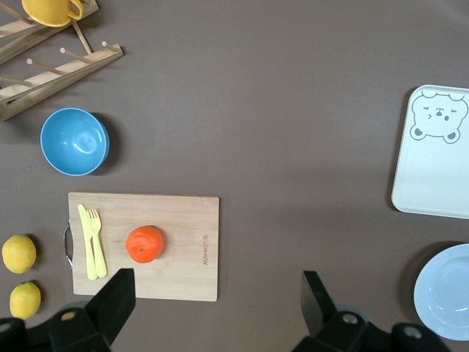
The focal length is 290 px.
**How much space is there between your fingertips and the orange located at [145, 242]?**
444 millimetres.

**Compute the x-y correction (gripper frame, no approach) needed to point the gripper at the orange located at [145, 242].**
173 millimetres left and 99 millimetres down.

